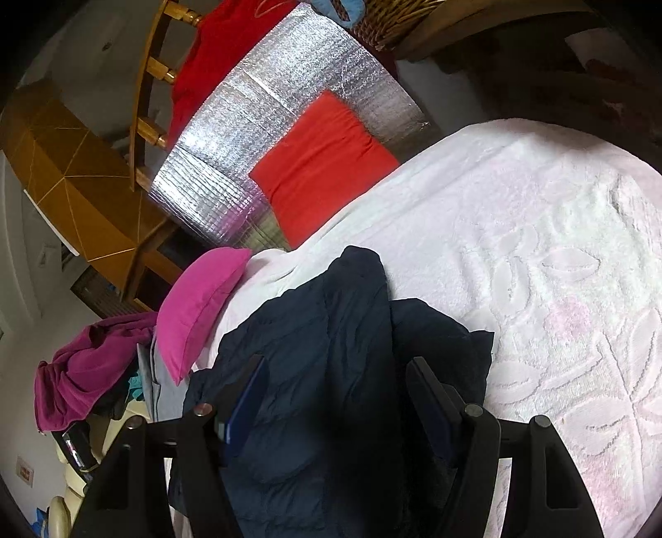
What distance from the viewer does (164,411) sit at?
2.103 feet

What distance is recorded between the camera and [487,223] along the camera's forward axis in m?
0.239

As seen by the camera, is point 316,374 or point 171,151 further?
point 171,151

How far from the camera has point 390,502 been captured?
9.9 cm

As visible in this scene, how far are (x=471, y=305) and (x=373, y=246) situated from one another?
213mm

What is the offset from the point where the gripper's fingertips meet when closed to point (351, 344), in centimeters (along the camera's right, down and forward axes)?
(1.1, 0.7, 7.0)

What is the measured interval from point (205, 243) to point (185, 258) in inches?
4.92

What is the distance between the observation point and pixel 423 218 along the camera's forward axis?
13.22 inches

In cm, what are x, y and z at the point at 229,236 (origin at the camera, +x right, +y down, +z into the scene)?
(-47.2, -24.0, 103.6)

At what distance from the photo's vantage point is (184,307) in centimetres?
57.6

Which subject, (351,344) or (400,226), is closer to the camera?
(351,344)

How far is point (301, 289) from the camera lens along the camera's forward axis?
0.312m

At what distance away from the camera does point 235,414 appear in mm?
73

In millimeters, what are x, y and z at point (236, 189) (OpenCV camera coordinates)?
(-393, -400, 895)

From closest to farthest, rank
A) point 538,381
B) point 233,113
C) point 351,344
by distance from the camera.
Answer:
point 538,381, point 351,344, point 233,113

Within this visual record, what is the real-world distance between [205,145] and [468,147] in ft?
2.900

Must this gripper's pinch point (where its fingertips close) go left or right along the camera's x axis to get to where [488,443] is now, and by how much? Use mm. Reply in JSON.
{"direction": "right", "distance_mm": 43}

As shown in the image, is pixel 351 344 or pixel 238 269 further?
pixel 238 269

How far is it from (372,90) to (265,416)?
896mm

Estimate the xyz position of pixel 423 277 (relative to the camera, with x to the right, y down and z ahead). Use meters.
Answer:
(0.097, -0.014, 0.271)

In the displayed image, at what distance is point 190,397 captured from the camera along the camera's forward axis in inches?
16.08

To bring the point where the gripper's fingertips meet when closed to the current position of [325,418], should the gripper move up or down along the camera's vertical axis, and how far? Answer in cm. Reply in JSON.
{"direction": "down", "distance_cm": 5.9}

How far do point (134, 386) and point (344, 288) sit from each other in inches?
36.65

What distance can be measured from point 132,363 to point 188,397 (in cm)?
56.6

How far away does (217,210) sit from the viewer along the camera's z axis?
956mm

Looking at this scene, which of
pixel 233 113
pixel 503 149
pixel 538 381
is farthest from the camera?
pixel 233 113

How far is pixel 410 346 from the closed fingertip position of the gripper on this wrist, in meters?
0.072
